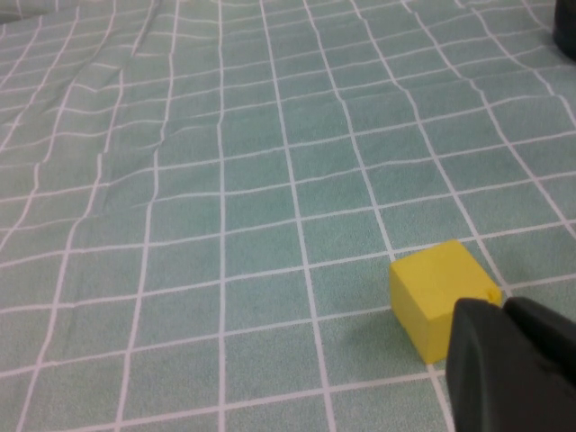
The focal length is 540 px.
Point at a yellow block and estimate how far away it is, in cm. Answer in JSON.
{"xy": [428, 279], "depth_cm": 23.4}
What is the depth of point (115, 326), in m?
0.292
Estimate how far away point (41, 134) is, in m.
0.465
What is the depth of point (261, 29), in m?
0.562
